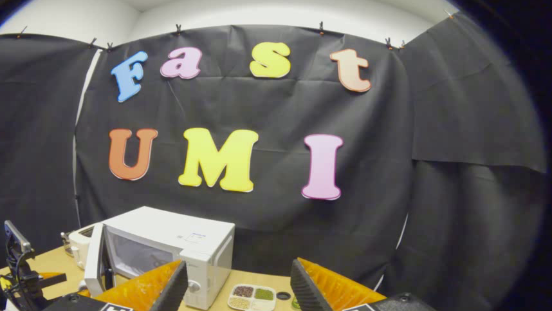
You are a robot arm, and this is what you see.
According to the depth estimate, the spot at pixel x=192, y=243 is 50.2 centimeters from the camera.
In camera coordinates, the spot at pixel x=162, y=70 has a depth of 91.3 centimeters.
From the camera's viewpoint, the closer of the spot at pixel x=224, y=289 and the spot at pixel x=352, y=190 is the spot at pixel x=224, y=289.
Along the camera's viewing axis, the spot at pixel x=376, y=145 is 87.4 centimeters out.
